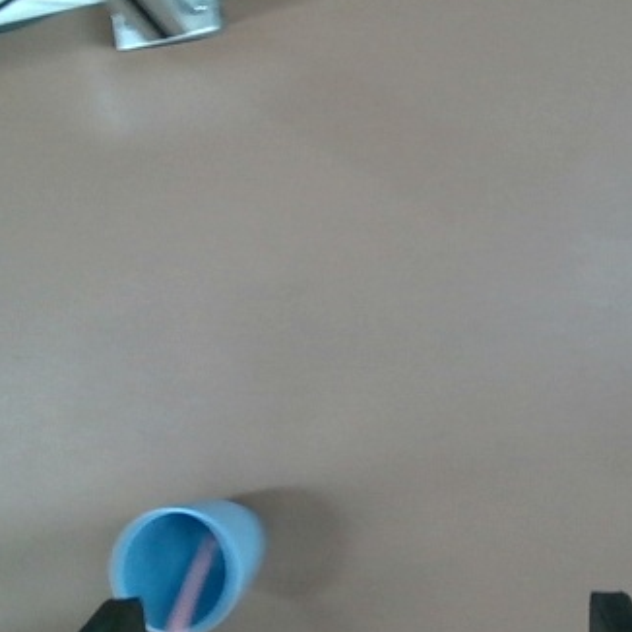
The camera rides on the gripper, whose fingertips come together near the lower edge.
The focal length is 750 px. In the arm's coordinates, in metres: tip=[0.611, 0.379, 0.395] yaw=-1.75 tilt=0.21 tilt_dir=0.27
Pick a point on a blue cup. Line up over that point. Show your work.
Blue cup: pixel (154, 549)
Where the gripper would land: (450, 455)
Error right in the image ≈ -0.197 m
Error up in the image ≈ -0.057 m
Image right, in the arm's axes = (cos(yaw), sin(yaw)) = (cos(-1.75), sin(-1.75)) = (-0.178, -0.984)
Image up, in the arm's axes = (-sin(yaw), cos(yaw)) = (0.984, -0.178)
Move = error right × image right + error up × image up = -0.197 × (-0.178, -0.984) + (-0.057) × (0.984, -0.178) = (-0.021, 0.204) m
Goal = tip + move = (0.611, 0.379) + (-0.021, 0.204) = (0.590, 0.583) m
Distance to move = √((-0.021)² + 0.204²) = 0.205 m
Lined up already (within 0.02 m)? 0.205 ≥ 0.02, so no
